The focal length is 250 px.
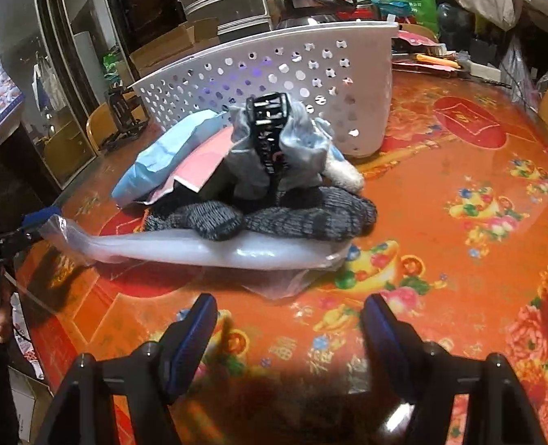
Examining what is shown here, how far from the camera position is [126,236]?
0.156m

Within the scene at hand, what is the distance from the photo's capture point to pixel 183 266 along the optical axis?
183mm

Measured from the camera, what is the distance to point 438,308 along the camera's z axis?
0.111m

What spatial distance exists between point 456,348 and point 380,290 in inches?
2.26

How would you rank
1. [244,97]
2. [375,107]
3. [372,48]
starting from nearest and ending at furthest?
1. [372,48]
2. [375,107]
3. [244,97]

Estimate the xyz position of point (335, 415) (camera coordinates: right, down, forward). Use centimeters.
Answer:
(2.8, 9.3, 9.1)

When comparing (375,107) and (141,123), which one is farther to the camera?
(141,123)

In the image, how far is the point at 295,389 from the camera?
10.6 cm

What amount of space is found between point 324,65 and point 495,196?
17.5 centimetres

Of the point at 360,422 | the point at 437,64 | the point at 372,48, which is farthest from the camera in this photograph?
the point at 437,64

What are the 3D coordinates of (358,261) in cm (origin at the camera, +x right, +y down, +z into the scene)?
(5.2, 2.4, 14.8)

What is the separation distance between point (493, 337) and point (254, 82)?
241 mm

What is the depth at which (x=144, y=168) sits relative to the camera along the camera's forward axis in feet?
0.521

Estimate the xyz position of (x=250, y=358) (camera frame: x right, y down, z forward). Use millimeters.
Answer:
(-14, 75, 123)

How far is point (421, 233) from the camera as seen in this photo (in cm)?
14.8

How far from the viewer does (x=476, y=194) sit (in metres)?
0.155

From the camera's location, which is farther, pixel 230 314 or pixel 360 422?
pixel 230 314

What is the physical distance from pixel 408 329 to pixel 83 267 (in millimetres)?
302

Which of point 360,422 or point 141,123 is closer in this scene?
point 360,422

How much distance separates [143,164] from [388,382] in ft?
0.661

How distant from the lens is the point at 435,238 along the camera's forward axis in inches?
5.60

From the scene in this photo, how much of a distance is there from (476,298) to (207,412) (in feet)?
0.549

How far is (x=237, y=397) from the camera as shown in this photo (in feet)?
0.355
